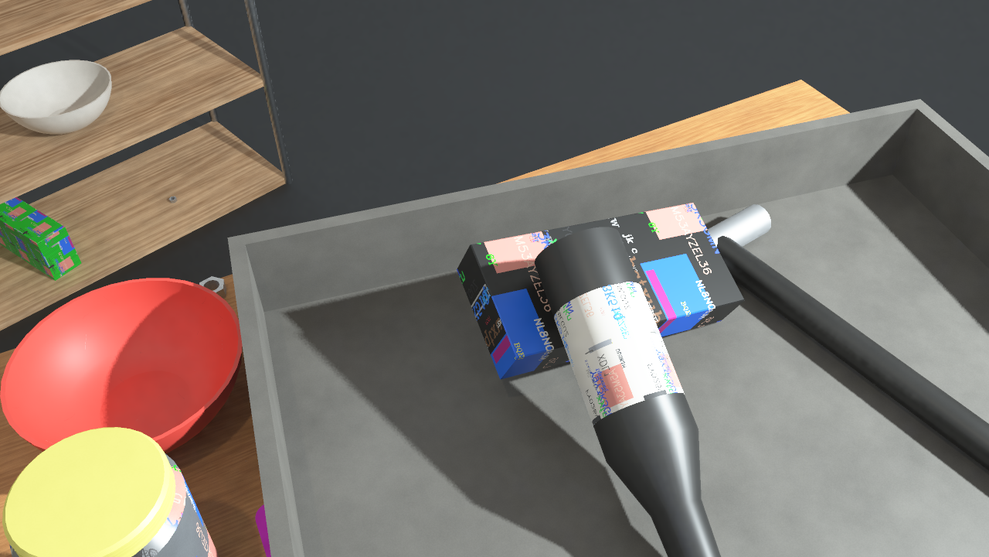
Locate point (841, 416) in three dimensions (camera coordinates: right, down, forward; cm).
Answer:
(24.5, 9.7, 63.0)

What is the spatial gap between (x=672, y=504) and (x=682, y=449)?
32 mm

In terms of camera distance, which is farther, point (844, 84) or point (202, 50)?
point (844, 84)

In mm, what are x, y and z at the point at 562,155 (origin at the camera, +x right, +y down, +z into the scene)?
(142, -257, 1880)

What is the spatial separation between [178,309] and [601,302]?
1.072 ft

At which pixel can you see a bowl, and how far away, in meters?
(125, 363), 0.669 meters

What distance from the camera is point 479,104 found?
6.634ft

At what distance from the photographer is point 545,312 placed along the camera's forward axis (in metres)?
0.605

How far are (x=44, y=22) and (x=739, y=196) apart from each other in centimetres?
110.6

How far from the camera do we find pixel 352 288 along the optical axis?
72.3cm

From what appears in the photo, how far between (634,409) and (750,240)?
0.911 feet

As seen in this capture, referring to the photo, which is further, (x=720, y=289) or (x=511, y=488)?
(x=720, y=289)

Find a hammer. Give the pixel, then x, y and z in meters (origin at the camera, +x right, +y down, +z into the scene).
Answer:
(846,337), at (0.256, 0.043, 0.652)

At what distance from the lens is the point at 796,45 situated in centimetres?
219.2

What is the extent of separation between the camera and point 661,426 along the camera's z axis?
526 mm

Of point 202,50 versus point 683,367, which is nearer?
point 683,367

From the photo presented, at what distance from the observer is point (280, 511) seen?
500 mm

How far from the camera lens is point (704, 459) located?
60.6cm

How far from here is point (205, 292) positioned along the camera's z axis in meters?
0.656
